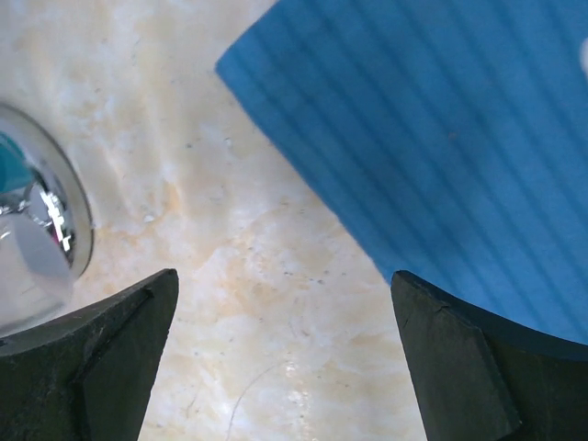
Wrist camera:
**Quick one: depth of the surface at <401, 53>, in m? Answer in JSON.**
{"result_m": 0.153}

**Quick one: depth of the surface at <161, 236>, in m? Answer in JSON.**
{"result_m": 0.241}

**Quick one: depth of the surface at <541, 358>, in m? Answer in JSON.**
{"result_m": 0.061}

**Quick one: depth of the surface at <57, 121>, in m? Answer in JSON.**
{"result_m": 0.237}

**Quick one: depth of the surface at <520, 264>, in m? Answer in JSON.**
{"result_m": 0.166}

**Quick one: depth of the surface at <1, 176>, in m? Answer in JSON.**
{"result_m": 0.243}

